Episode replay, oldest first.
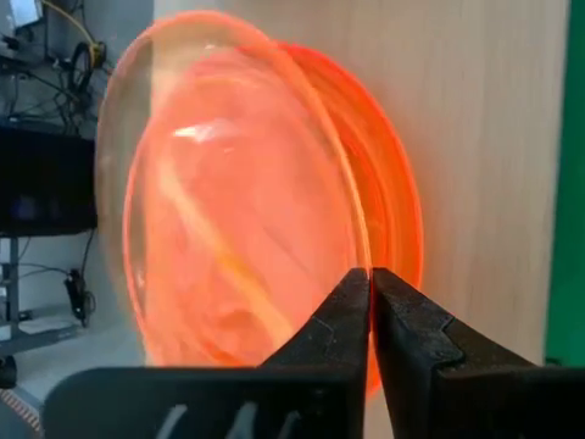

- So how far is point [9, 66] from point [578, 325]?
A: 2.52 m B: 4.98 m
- A
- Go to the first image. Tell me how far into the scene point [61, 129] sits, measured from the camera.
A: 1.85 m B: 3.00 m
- A
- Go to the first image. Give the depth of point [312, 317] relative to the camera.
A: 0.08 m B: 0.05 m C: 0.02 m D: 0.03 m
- A
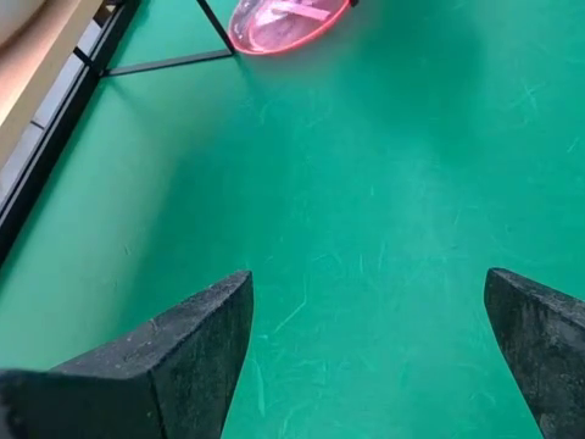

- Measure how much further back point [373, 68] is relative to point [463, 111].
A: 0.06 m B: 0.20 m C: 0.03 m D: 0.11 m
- A
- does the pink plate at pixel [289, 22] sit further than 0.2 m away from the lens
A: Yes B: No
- A
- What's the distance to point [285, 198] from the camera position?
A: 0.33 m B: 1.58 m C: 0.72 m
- A
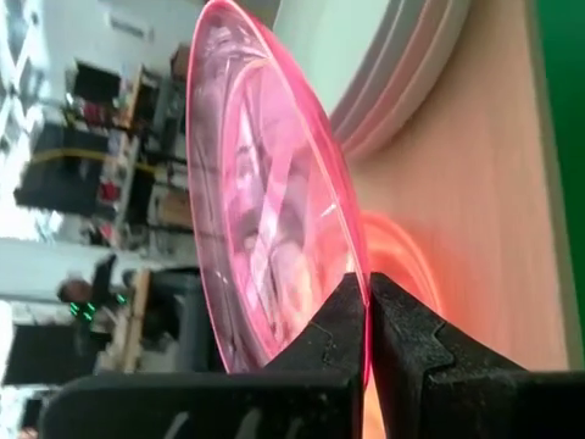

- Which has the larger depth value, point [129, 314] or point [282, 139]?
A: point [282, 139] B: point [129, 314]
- B
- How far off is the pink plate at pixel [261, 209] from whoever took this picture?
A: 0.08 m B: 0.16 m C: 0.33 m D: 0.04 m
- B
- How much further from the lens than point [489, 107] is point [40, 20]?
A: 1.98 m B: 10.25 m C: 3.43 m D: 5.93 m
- C
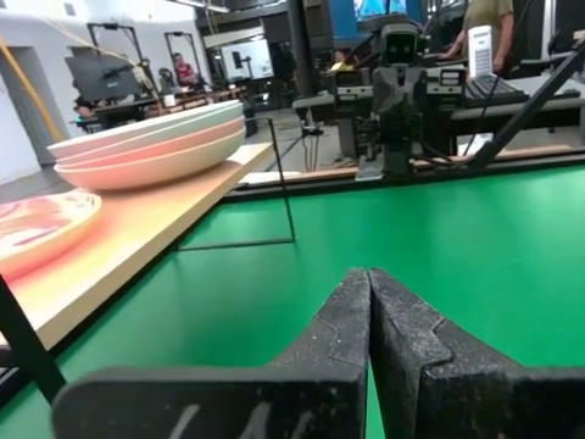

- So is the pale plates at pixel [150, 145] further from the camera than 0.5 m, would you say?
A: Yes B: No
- B
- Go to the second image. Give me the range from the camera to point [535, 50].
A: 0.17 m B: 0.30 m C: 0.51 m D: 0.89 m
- B
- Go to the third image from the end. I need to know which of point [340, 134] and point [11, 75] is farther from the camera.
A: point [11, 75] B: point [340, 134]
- B
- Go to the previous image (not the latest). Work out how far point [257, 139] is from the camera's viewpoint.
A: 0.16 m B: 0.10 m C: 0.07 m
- A
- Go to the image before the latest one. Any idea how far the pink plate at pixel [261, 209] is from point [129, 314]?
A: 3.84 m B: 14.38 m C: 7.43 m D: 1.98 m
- D
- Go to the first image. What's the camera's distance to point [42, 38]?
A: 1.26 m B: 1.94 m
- B
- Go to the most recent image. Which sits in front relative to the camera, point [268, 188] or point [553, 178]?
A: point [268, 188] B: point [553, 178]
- B
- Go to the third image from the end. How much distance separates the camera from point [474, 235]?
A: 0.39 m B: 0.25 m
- B
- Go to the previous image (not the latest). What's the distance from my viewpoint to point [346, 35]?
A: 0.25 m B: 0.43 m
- A
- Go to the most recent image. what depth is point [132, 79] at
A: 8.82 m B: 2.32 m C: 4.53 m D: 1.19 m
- C
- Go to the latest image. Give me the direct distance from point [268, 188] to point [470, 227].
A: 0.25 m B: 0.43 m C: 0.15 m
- B
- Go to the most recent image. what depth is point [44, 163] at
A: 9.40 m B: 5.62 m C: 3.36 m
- B
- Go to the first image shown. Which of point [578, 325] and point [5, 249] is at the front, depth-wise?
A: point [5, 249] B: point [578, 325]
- B
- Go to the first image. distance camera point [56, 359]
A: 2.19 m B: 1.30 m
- A
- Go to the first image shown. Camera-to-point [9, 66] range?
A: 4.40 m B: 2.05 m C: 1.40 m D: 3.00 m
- B
